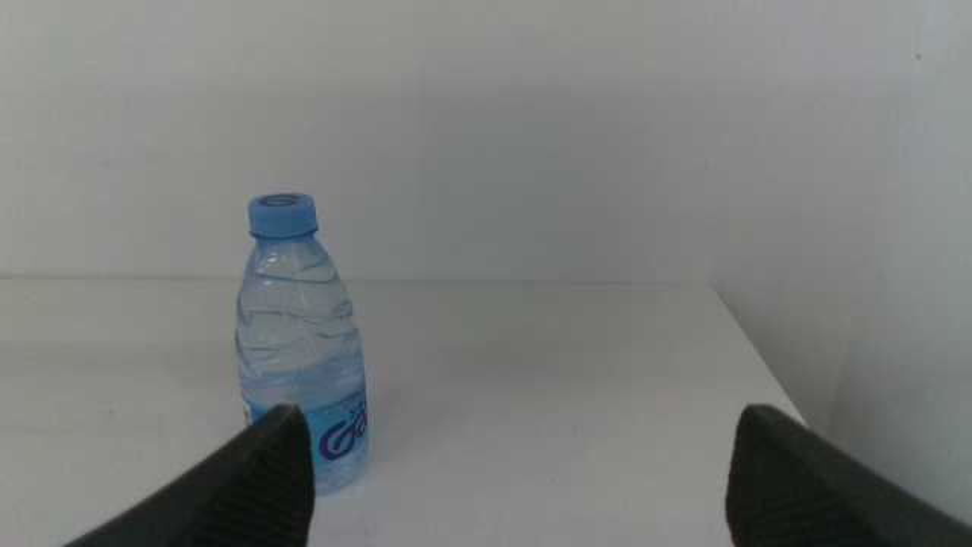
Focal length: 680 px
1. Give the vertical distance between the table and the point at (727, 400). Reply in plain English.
Its height is 0 millimeters.
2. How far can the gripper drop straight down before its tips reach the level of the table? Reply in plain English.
The drop is 186 millimeters.
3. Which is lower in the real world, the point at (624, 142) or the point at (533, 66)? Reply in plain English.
It's the point at (624, 142).
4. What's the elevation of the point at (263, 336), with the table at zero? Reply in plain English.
It's 99 millimeters up.
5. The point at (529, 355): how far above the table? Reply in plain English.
Its height is 0 millimeters.
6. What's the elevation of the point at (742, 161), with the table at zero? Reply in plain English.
Its height is 121 millimeters.
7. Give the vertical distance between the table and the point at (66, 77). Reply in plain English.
It's 186 millimeters up.
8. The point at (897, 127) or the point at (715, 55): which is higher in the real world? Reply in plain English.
It's the point at (715, 55).
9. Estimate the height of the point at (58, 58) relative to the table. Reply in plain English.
It's 201 millimeters up.
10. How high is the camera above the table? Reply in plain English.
It's 262 millimeters up.
